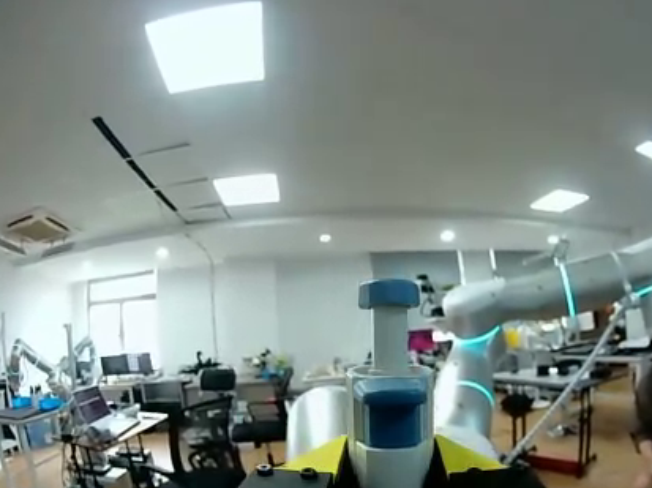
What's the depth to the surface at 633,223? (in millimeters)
That's 4232 mm.
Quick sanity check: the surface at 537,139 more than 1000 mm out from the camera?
Yes
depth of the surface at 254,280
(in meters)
Its depth is about 5.286 m.
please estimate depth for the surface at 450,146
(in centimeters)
I'd estimate 265.7 cm.
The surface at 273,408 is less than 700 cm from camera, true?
Yes
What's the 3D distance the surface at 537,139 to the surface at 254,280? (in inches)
My estimate is 171.8 in.
